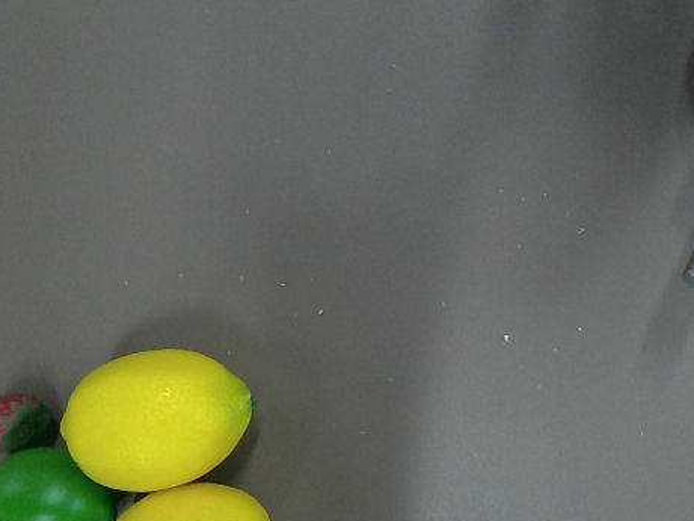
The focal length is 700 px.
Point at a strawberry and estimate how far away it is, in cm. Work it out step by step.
Pixel: (18, 423)
Edge pixels: (13, 395), (23, 448)
Apparent span = √((23 - 13)² + (448 - 395)²) = 54 px
Physical span ≈ 2.8 cm
Depth = focal length · physical span / apparent span = 700 · 2.8 / 54 = 36.3 cm
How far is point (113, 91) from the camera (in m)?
0.37
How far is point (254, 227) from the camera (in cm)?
36.7
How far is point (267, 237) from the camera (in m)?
0.37
